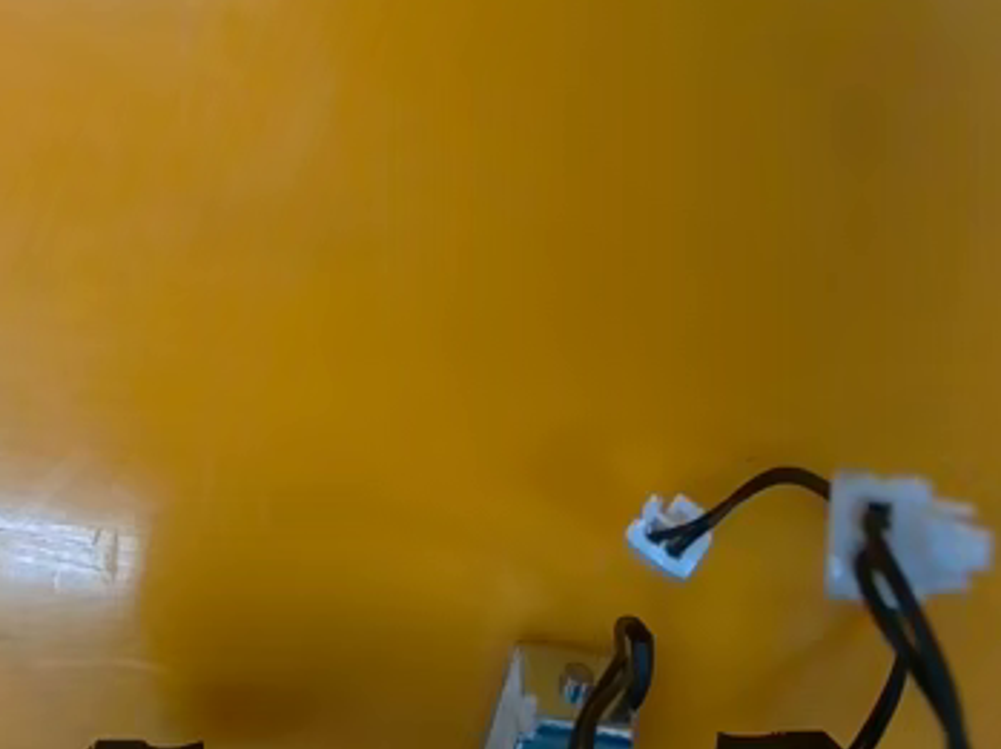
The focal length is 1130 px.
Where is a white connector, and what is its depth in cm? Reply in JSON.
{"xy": [933, 543], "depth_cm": 10.4}
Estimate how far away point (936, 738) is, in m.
0.112
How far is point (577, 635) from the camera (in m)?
0.107
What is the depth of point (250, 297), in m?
0.095
